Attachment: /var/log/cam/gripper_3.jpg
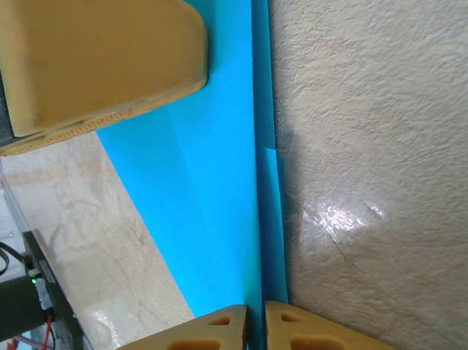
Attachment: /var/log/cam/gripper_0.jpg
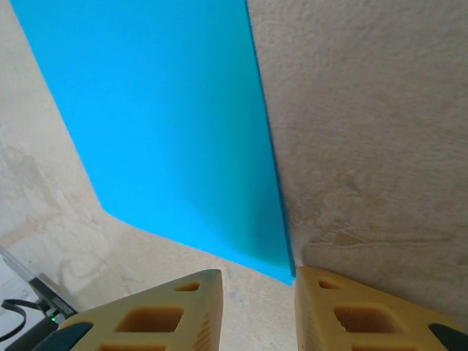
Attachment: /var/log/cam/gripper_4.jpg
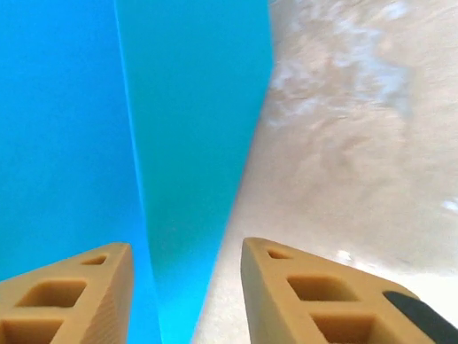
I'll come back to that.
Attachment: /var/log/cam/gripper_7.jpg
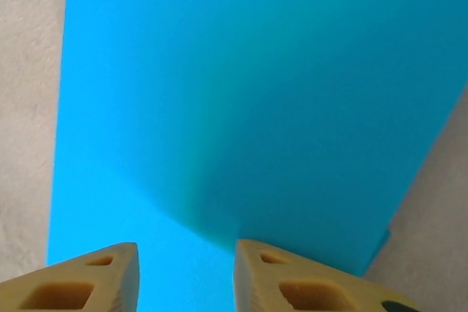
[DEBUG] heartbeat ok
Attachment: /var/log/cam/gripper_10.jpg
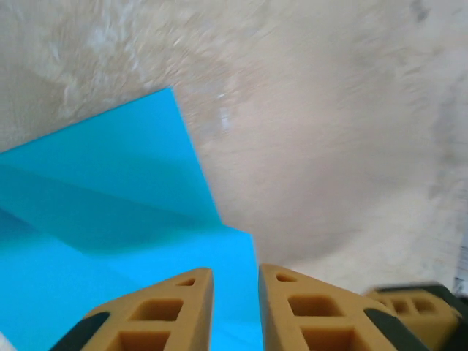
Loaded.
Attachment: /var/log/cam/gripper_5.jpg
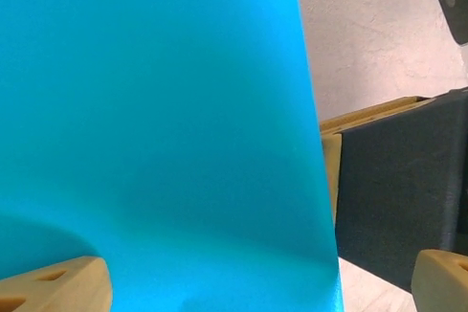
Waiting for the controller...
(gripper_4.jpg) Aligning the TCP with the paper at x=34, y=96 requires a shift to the left.
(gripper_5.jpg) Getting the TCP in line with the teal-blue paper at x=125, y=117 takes 3.3 centimetres left and 3.5 centimetres up.
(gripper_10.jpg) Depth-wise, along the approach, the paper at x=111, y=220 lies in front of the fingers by 2.9 centimetres.
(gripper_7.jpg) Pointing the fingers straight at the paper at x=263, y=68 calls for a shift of 1.6 centimetres right and 4.7 centimetres up.
